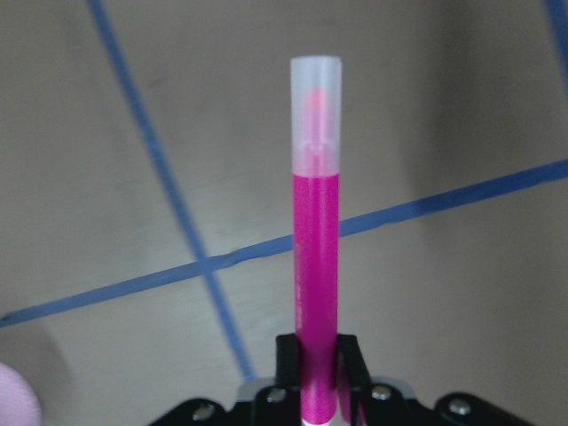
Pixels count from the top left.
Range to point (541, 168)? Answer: Approximately 0.221 meters.
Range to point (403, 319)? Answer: Approximately 0.256 meters.
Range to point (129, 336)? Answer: Approximately 0.302 meters.
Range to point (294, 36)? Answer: Approximately 0.231 meters.
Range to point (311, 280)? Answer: Approximately 0.135 meters.
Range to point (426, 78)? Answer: Approximately 0.222 meters.
